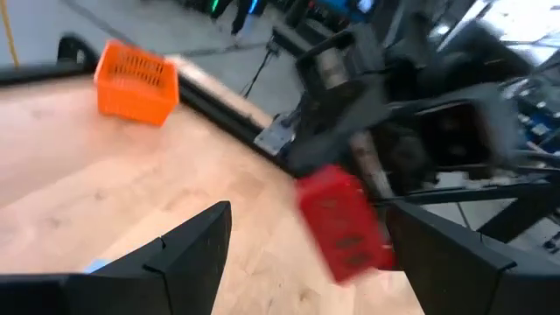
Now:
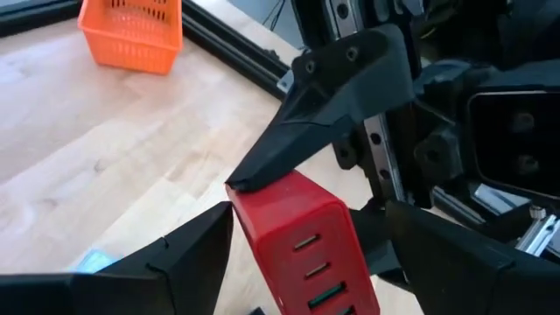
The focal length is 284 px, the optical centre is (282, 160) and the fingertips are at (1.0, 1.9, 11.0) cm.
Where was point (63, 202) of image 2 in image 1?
[65, 224]
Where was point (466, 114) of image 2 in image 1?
[416, 124]
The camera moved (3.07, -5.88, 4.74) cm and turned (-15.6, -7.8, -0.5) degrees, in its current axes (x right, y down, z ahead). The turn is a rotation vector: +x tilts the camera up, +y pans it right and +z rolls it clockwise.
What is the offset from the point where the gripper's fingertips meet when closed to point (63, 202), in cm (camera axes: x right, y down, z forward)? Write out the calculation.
In image 1: (65, 224)
Lens distortion: small
Corrected for the turn = (65, 224) rotated by (15.6, 7.8, 0.5) degrees = (124, 142)
Shift in x = 124 − 63 = 61 px
Pixels from centre = 124 − 282 = -158 px
Depth = (focal length × move right − pixels from centre × move ahead) / shift = (284 × 3.07 − (-158) × 4.74) / 61 = (871.88 − (-748.92)) / 61 = 1620.8 / 61 = 26.6 cm
Right of the camera ≈ -20.8 cm
Down from the camera ≈ 4.0 cm
From the fingertips = (right, down, depth) − fingertips = (-20.8, 4.0, 26.6) − (1.0, 1.9, 11.0) = (-21.8, 2.1, 15.6) cm
Would the fingertips close on that exact spot? no
